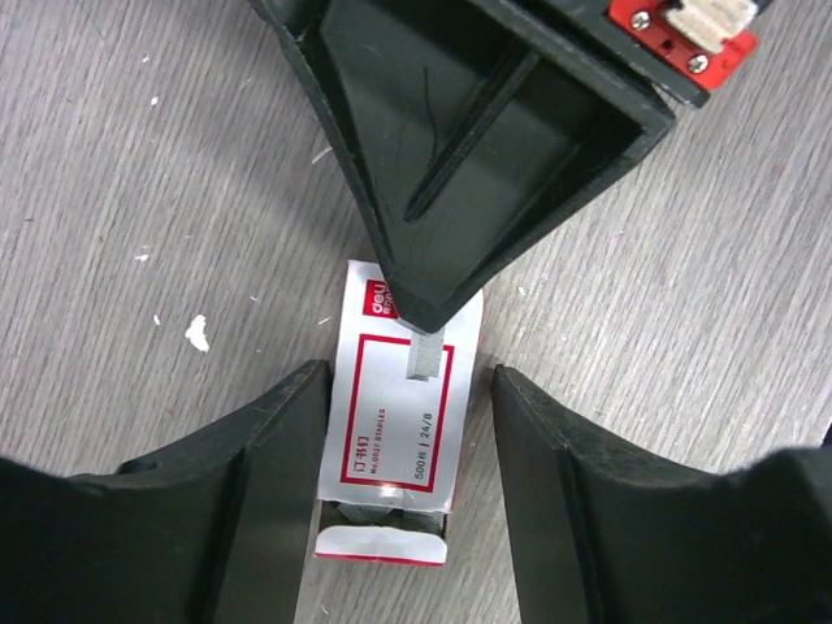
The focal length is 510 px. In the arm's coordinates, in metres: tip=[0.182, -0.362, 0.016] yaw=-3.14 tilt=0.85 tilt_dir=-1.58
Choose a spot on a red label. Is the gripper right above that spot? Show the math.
Red label: at (377, 299)
Spot straight below the gripper: (408, 371)
Error right in the picture ≈ -0.009 m
Error up in the picture ≈ 0.022 m
Picture right, in the arm's axes = (cos(yaw), sin(yaw)) = (cos(-3.14), sin(-3.14)) = (-1.000, -0.002)
Picture up, in the arm's axes = (-sin(yaw), cos(yaw)) = (0.002, -1.000)
Move = error right × picture right + error up × picture up = -0.009 × (-1.000, -0.002) + 0.022 × (0.002, -1.000) = (0.009, -0.022) m
Target = tip + move = (0.182, -0.362) + (0.009, -0.022) = (0.191, -0.384) m
Length of the move = √(0.009² + (-0.022)²) = 0.024 m
Lined up (within 0.02 m)? 0.024 ≥ 0.02, so no
